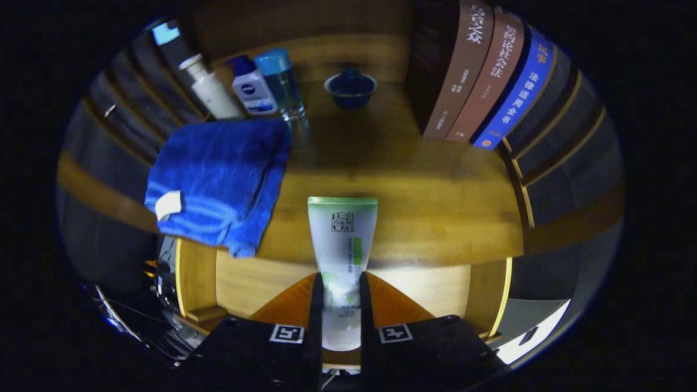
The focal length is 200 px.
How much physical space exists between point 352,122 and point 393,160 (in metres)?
0.090

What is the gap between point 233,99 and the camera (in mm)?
240

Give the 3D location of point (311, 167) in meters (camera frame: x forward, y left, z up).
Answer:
(0.241, 0.047, 0.041)

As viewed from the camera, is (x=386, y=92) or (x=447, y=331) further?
(x=386, y=92)

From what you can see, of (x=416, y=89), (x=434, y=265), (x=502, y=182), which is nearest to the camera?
(x=434, y=265)

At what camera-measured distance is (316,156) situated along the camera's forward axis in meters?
0.248

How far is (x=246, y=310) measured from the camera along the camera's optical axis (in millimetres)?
273

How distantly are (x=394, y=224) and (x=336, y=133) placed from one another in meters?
0.158

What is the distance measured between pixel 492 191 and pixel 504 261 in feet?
0.373

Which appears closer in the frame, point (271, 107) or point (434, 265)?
point (434, 265)

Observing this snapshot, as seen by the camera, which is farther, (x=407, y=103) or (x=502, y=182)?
(x=407, y=103)

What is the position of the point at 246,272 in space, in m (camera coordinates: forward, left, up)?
(0.299, 0.186, -0.160)

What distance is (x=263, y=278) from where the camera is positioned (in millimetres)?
296

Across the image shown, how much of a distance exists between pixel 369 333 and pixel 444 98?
0.240 meters

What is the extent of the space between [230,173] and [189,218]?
8.2cm

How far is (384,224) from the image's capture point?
0.210 meters

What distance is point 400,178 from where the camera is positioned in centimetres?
23.0

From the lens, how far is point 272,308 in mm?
80

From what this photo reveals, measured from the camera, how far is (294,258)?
19.8cm

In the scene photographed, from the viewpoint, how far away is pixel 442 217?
209mm

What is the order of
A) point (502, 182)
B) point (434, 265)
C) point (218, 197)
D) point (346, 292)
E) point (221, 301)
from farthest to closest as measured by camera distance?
point (221, 301), point (502, 182), point (434, 265), point (218, 197), point (346, 292)

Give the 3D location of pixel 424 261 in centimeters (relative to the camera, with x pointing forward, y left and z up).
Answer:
(19.1, -8.2, -8.1)

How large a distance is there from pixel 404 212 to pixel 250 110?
0.303m
